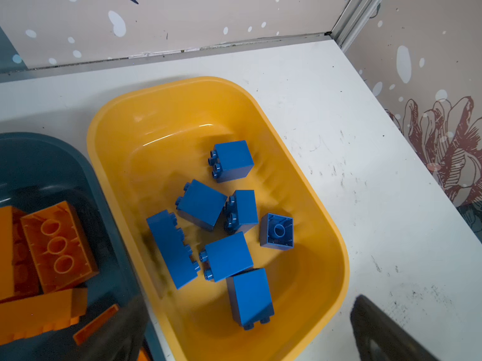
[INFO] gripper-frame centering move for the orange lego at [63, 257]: Left 14.7 centimeters, down 3.8 centimeters.
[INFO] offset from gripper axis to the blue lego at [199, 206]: Left 4.4 centimeters, down 2.2 centimeters.
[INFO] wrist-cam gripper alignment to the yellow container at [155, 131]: Left 10.0 centimeters, up 3.0 centimeters.
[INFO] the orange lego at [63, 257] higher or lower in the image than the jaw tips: Higher.
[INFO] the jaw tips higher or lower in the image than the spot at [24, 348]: Higher.
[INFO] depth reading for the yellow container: 23.8 centimeters.
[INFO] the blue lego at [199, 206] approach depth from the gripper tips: 11.3 centimeters.
